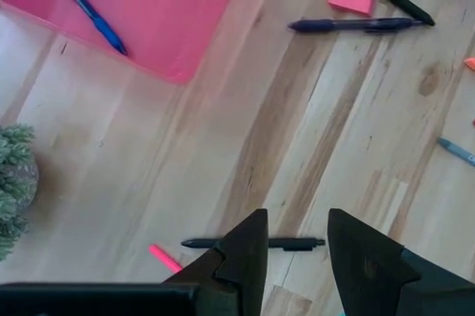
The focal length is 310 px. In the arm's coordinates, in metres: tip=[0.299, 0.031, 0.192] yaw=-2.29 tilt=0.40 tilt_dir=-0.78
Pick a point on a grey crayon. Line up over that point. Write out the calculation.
Grey crayon: at (469, 160)
Spot straight below the gripper: (281, 201)
Offset right in the image ≈ 0.202 m
Offset up in the image ≈ 0.043 m
Image right, in the arm's axes = (cos(yaw), sin(yaw)) = (cos(-2.29), sin(-2.29)) = (-0.659, -0.752)
Image up, in the arm's axes = (-sin(yaw), cos(yaw)) = (0.752, -0.659)
Move = offset right * image right + offset up * image up = 0.202 * (-0.659, -0.752) + 0.043 * (0.752, -0.659) = (-0.101, -0.180) m
Target = tip + move = (0.299, 0.031) + (-0.101, -0.180) = (0.198, -0.149) m
Distance to move = sqrt((-0.101)^2 + (-0.180)^2) = 0.206 m
Lined up before the move (within 0.02 m)? 0.206 >= 0.02, so no
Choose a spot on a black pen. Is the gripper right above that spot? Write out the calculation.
Black pen: at (287, 244)
Spot straight below the gripper: (281, 201)
Offset right in the image ≈ 0.006 m
Offset up in the image ≈ -0.044 m
Image right, in the arm's axes = (cos(yaw), sin(yaw)) = (cos(-2.29), sin(-2.29)) = (-0.659, -0.752)
Image up, in the arm's axes = (-sin(yaw), cos(yaw)) = (0.752, -0.659)
Move = offset right * image right + offset up * image up = 0.006 * (-0.659, -0.752) + (-0.044) * (0.752, -0.659) = (-0.037, 0.024) m
Target = tip + move = (0.299, 0.031) + (-0.037, 0.024) = (0.262, 0.055) m
Distance to move = sqrt((-0.037)^2 + 0.024^2) = 0.044 m
Lined up (within 0.02 m)? 0.044 >= 0.02, so no
